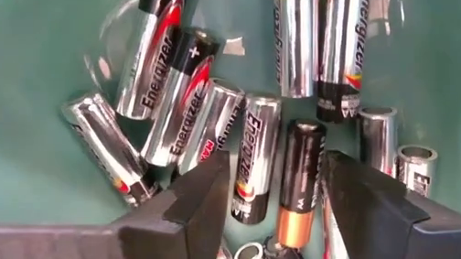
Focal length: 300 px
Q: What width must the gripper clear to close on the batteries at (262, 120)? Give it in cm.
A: 1.1 cm
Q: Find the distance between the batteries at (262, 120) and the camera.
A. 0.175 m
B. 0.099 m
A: B.
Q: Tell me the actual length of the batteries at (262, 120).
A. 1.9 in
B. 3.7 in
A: A.
